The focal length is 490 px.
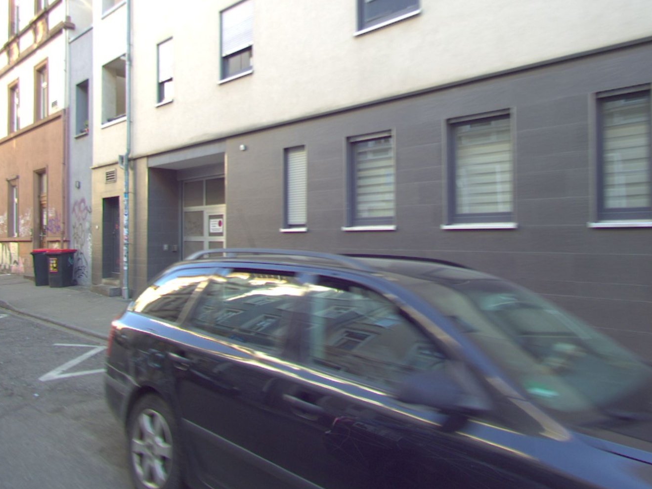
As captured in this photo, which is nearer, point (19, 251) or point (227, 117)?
point (227, 117)

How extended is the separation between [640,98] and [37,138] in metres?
17.6

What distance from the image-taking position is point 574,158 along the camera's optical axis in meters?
5.19

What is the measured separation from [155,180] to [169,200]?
56 cm

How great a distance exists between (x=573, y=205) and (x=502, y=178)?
1088 mm

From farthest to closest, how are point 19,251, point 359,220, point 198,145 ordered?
1. point 19,251
2. point 198,145
3. point 359,220

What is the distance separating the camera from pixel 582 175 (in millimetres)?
5147

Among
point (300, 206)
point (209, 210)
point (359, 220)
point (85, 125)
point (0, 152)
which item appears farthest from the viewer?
point (0, 152)

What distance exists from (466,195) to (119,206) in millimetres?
9335

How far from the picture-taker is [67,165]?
15.0 metres

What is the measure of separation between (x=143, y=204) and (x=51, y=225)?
20.2 feet

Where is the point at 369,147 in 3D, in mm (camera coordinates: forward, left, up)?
(7538, -681, 1458)

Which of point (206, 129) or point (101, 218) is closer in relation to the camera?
point (206, 129)

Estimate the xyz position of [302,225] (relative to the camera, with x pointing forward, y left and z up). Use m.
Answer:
(8.24, 0.38, 0.31)

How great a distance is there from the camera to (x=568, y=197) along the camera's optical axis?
527 cm

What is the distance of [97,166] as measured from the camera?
13442mm

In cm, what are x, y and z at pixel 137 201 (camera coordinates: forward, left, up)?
(1192, 453, 100)

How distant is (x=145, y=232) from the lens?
11.6 meters

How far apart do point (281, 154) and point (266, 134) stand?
582mm

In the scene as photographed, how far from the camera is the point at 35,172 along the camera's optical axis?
55.3ft

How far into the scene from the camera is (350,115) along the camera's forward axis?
7356 mm

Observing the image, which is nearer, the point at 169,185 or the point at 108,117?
the point at 169,185

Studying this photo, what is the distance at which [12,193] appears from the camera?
1912cm
